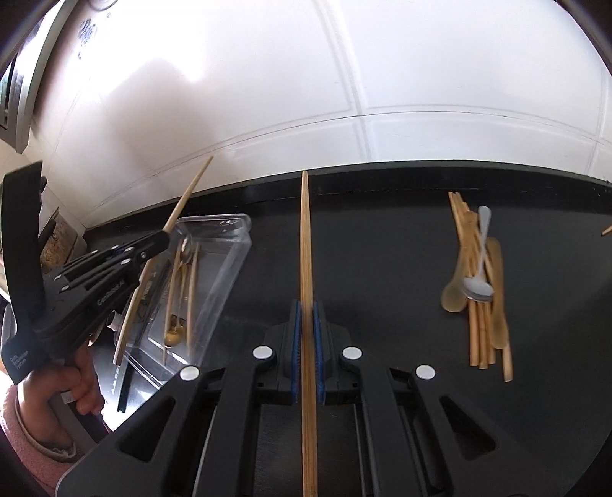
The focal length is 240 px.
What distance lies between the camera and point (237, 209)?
423mm

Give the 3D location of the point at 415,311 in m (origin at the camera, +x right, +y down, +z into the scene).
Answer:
(0.111, 0.058, 0.214)

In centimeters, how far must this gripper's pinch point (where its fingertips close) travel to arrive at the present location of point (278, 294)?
15.7

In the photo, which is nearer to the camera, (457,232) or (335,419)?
(335,419)

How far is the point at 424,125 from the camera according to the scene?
246 mm

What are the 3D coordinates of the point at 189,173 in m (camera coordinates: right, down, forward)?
(-0.229, -0.157, 0.412)

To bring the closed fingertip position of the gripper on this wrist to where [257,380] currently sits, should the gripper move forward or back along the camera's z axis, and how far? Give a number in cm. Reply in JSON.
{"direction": "back", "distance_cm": 6.2}

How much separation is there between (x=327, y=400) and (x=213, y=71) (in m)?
0.366

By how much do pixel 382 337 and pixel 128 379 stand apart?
1.299 feet

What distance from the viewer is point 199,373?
0.062 m

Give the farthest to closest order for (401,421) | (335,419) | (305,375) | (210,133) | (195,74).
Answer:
(210,133), (195,74), (335,419), (305,375), (401,421)

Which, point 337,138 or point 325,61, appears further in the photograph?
point 337,138

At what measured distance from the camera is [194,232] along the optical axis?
401mm

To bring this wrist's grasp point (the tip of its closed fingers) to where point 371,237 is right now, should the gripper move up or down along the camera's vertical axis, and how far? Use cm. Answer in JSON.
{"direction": "up", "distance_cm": 5.5}

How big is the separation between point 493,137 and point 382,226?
0.213 meters

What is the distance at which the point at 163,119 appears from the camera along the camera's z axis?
0.308 m

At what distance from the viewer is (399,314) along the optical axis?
0.718 ft

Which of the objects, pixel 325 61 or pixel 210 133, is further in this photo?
pixel 210 133

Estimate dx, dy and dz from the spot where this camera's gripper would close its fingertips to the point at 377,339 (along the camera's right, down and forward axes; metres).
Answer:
(0.069, 0.047, 0.082)

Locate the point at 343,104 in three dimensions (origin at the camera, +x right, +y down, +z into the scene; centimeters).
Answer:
(4.8, -18.8, 25.5)

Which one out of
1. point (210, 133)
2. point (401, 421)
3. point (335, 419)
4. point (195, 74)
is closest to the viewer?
point (401, 421)

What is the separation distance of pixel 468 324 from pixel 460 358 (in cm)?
3.6

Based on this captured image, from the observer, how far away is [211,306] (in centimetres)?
28.9

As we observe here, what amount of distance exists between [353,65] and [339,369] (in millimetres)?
293

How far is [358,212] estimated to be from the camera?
317 millimetres

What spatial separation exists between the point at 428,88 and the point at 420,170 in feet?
0.383

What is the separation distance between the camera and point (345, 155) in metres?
0.318
